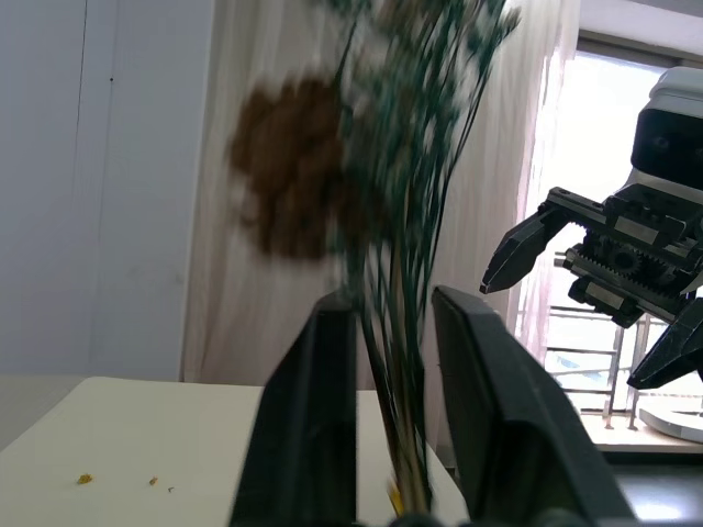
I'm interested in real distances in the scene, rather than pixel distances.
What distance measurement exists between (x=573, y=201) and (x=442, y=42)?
0.484 feet

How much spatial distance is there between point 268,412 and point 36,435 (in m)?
0.492

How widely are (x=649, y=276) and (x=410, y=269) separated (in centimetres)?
15.3

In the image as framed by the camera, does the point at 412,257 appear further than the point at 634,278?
No

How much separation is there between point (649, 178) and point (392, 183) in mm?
166

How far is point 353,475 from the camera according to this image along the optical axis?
68 mm

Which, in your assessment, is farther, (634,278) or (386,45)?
(634,278)

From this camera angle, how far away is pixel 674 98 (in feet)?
0.581

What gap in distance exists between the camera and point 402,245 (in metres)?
0.096

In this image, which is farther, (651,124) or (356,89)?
(651,124)

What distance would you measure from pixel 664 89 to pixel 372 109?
15.9 cm

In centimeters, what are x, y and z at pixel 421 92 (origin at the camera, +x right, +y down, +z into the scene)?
(1.5, -3.8, 9.4)

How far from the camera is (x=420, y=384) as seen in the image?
9.7 cm

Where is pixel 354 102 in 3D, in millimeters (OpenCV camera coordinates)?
(1, -35, 92)

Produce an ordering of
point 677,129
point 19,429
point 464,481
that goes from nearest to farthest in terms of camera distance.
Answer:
1. point 464,481
2. point 677,129
3. point 19,429

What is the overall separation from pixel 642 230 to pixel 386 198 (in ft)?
0.519

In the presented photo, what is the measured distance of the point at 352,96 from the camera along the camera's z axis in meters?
0.092

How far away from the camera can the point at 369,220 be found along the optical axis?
0.313ft

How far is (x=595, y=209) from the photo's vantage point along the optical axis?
0.679 ft

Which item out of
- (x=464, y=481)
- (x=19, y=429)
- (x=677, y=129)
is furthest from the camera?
(x=19, y=429)

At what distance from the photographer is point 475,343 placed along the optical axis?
7.4cm

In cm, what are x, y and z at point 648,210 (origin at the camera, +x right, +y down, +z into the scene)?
(13.5, -2.5, 19.5)

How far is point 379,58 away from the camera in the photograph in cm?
9.3
